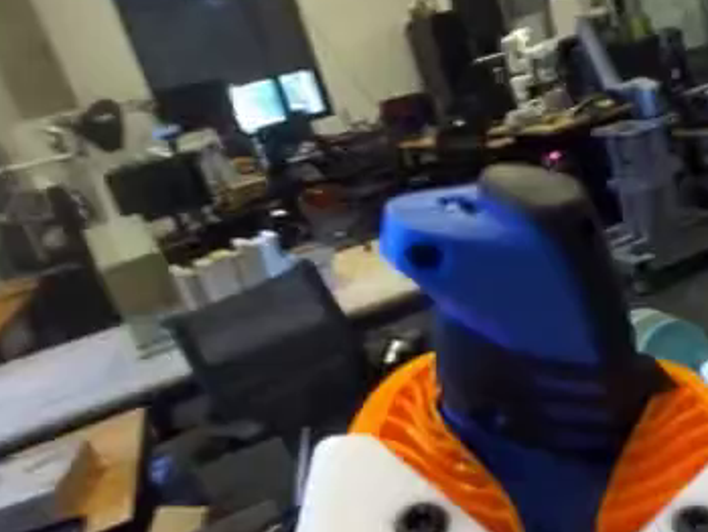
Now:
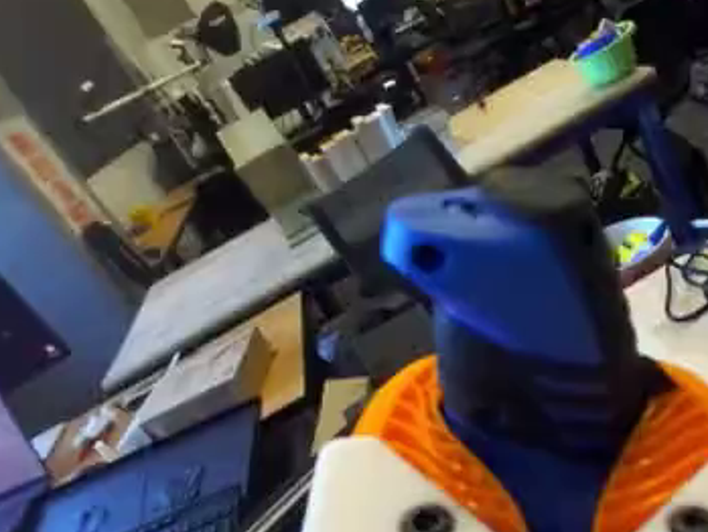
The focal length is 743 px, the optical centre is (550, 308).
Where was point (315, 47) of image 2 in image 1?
[204, 161]
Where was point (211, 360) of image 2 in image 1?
[29, 469]
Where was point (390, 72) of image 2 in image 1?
[279, 201]
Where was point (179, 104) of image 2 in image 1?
[44, 192]
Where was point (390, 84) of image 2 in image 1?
[279, 213]
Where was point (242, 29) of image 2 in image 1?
[129, 130]
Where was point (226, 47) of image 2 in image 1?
[107, 144]
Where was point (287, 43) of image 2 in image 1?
[177, 153]
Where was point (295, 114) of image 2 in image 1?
[168, 223]
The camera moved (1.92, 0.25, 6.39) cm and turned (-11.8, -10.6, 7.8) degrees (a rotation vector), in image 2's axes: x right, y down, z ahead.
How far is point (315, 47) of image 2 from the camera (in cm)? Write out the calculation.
Match in image 1: (204, 161)
Lens distortion: small
With the camera's turn undone = (204, 161) rotated by (11.8, 10.6, -7.8) degrees = (319, 49)
Shift in x = 319 - 315 = 4 px, too small to triangulate
Depth by eye ≈ 458.8 cm
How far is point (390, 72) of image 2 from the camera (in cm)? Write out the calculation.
Match in image 1: (279, 201)
Lens distortion: small
With the camera's turn undone = (279, 201) rotated by (11.8, 10.6, -7.8) degrees = (396, 77)
Shift in x = 396 - 390 = 6 px, too small to triangulate
Depth by eye ≈ 461.2 cm
